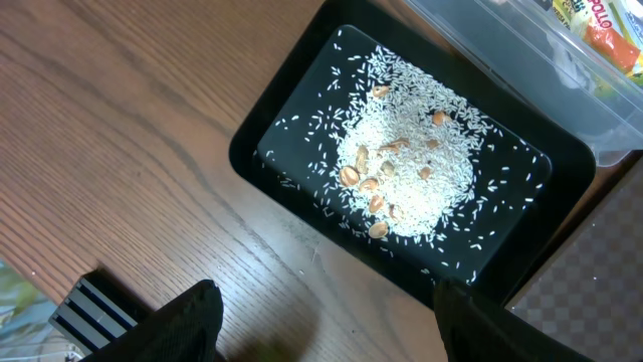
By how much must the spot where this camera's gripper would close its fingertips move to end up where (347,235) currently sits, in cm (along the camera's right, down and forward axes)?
(2.4, 1.9, 22.3)

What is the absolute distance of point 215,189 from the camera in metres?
0.330

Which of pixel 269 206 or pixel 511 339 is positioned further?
pixel 269 206

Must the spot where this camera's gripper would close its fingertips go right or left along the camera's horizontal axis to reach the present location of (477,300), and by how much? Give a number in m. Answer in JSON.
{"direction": "right", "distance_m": 0.036}

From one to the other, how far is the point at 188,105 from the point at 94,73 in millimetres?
106

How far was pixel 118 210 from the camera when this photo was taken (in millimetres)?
338

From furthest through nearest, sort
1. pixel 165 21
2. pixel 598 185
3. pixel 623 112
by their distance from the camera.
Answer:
pixel 165 21 > pixel 598 185 > pixel 623 112

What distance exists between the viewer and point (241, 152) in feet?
0.998

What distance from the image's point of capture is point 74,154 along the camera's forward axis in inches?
13.35

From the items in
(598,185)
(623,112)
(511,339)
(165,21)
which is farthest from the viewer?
(165,21)

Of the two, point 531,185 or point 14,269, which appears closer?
point 531,185

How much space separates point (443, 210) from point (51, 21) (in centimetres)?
44.4

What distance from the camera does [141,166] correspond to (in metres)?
0.334

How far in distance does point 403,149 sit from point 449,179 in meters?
0.052

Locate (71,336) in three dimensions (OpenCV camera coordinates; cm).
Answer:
(-25.6, 15.7, 32.8)

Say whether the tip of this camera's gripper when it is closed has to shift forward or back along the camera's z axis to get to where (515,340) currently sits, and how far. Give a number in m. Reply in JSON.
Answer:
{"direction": "back", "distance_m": 0.036}

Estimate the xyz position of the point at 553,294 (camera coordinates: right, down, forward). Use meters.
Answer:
(0.218, 0.107, 0.307)

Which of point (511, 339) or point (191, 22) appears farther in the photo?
point (191, 22)

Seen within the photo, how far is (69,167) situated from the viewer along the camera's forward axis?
1.115ft

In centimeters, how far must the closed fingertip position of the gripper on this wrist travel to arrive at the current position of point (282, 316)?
25.8

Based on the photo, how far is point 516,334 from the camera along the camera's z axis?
0.061 m

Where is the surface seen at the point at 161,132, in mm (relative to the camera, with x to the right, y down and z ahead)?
(-166, -51, 332)

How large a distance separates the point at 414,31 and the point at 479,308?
0.271 metres

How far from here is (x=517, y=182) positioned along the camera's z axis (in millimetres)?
307

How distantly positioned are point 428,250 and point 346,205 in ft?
0.296

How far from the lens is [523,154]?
30.6 centimetres

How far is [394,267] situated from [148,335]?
0.900ft
